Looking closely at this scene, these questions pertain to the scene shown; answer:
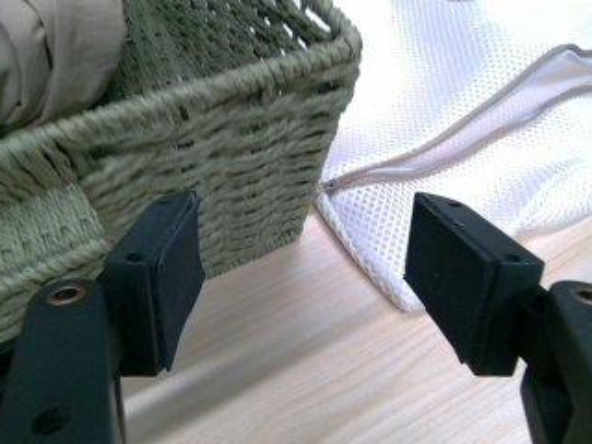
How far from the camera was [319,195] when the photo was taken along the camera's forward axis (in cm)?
22.7

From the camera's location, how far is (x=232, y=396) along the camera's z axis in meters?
0.175

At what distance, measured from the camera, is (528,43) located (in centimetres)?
26.2

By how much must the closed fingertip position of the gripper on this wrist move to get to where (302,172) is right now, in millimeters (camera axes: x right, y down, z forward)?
(-3, -22, 55)

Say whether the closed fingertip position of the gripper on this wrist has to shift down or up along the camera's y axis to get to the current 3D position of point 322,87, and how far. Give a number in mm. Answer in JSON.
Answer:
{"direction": "up", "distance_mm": 46}

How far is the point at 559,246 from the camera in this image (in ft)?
0.770

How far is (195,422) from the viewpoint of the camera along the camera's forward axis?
16.8cm

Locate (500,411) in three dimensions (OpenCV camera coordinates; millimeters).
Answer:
(92, 86, 185)

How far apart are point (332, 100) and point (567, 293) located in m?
0.091

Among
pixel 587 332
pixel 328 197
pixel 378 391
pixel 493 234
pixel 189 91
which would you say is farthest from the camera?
pixel 328 197

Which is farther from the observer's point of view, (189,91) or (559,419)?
(189,91)

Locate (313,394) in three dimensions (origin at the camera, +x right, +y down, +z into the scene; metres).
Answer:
(0.008, 0.077, 0.179)

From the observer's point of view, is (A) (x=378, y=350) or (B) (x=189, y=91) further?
(A) (x=378, y=350)

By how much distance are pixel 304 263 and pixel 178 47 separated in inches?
7.08

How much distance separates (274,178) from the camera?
0.525 ft

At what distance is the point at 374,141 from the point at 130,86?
161 millimetres

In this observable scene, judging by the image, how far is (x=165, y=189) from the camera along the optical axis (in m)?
0.128

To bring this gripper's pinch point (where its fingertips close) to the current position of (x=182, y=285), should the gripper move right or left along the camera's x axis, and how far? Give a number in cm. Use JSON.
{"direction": "left", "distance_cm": 3.1}

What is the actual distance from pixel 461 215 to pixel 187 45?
0.237 m

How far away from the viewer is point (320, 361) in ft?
0.614

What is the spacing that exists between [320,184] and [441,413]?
12.7 centimetres

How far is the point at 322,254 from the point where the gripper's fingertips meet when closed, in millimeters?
106

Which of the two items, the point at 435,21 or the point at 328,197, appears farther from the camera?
the point at 435,21

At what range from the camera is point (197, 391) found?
0.175 meters

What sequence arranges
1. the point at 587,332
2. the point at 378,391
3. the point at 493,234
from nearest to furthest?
the point at 587,332, the point at 493,234, the point at 378,391

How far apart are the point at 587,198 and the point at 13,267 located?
11.52 inches

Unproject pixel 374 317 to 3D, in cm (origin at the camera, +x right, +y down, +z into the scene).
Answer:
(3.9, 4.7, 20.1)
